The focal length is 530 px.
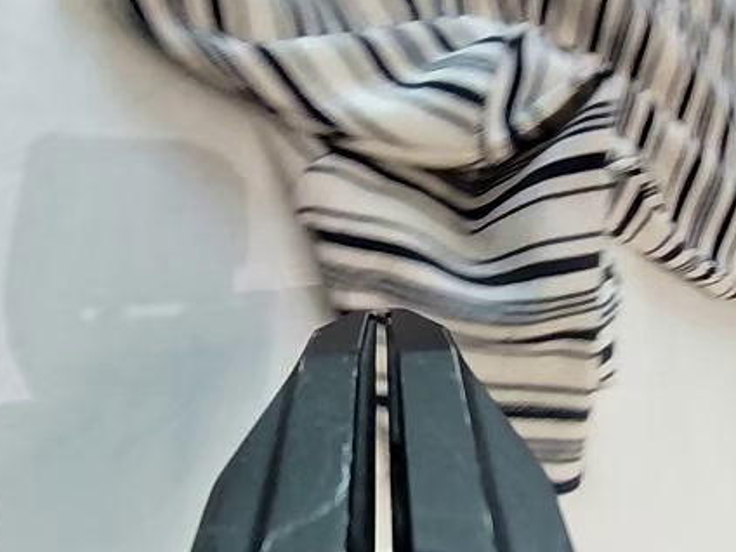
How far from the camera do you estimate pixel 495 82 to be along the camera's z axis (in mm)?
152

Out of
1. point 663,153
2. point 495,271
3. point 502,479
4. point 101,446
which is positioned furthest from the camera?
point 663,153

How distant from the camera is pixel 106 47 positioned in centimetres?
14.0

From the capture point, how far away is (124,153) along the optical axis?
0.135 meters

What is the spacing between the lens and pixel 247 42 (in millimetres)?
145

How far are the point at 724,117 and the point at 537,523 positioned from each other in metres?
0.267

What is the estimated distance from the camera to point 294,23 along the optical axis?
155 mm

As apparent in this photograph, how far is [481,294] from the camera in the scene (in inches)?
5.80

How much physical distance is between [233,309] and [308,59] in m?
0.071

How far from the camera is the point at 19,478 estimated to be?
0.353 ft

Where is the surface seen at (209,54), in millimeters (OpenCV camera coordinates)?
(-41, -58, 142)

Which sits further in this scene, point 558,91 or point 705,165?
point 705,165

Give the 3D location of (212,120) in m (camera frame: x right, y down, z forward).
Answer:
(-0.042, -0.042, 0.147)

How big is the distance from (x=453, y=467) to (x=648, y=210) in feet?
0.603

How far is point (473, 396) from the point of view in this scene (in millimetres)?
70

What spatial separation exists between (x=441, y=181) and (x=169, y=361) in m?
0.088

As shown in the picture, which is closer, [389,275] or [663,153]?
[389,275]

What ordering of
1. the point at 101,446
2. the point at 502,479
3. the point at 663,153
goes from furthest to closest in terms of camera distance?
the point at 663,153 > the point at 101,446 > the point at 502,479

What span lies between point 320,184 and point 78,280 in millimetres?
62

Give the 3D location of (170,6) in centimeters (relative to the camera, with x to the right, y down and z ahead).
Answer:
(-5.0, -6.9, 14.0)

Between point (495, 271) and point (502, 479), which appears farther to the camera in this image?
point (495, 271)

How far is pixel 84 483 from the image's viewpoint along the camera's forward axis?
11.1 cm

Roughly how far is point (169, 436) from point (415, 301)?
0.226 ft
